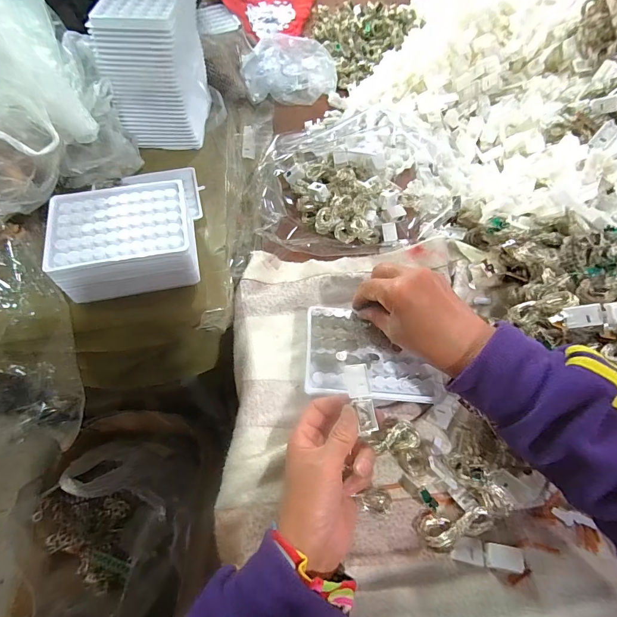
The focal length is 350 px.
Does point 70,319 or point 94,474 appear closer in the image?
point 70,319

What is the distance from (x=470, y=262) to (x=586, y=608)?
0.326m

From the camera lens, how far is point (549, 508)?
32.5 cm

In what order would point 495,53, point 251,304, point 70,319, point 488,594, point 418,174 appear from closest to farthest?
point 488,594 < point 70,319 < point 251,304 < point 418,174 < point 495,53

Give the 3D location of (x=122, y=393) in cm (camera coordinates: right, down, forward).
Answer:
(-42.7, 19.7, 76.3)

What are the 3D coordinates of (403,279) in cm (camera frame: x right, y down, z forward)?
(7.6, -2.3, 30.4)

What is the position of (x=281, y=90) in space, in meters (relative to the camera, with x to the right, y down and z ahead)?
(-0.050, -0.361, 0.608)

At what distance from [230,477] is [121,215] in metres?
0.276

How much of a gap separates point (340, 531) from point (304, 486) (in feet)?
0.150

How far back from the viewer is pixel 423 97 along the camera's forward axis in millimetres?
606

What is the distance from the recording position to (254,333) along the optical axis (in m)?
0.388

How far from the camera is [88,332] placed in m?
0.345

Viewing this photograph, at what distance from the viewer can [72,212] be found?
33.9cm

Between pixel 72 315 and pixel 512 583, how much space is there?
17.92 inches

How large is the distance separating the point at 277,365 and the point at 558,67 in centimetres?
70.3

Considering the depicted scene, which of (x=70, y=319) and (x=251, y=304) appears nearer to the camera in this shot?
(x=70, y=319)

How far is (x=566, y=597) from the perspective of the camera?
0.291 metres

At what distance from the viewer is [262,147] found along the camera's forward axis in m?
0.559

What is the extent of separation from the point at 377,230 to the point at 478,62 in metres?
0.371

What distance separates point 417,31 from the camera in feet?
2.184

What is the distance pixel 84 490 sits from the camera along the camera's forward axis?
50.3cm

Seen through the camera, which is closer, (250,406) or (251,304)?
(250,406)

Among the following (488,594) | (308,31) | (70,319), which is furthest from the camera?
(308,31)
